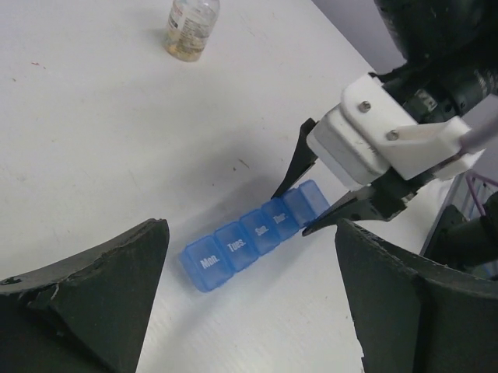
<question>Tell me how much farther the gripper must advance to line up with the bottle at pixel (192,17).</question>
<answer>274 mm ahead.</answer>
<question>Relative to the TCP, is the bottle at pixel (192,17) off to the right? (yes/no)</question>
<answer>no</answer>
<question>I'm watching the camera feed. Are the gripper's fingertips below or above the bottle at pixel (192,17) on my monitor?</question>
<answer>In the photo, the gripper's fingertips are below the bottle at pixel (192,17).</answer>
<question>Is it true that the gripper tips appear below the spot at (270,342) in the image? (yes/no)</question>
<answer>No.</answer>
